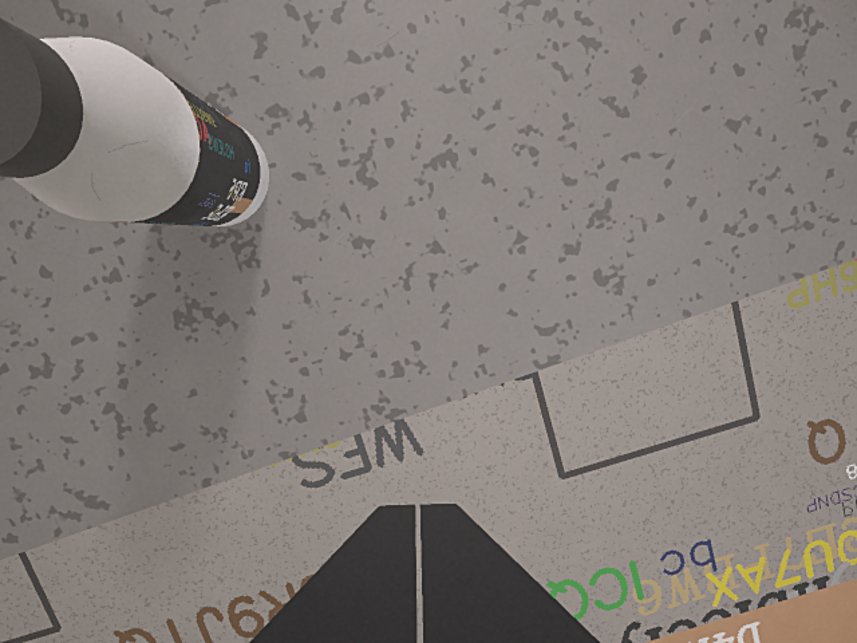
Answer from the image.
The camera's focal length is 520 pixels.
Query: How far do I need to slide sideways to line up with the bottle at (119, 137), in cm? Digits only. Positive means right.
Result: -6.9
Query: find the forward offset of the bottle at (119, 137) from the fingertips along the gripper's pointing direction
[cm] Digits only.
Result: 3.9
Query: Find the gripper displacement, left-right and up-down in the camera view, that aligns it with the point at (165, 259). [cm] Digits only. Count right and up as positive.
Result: -11.3, +3.7
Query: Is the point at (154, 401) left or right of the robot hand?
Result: left
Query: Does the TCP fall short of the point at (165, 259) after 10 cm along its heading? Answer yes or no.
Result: yes
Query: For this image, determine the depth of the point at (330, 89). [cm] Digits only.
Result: 22.9
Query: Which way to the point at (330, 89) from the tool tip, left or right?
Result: left
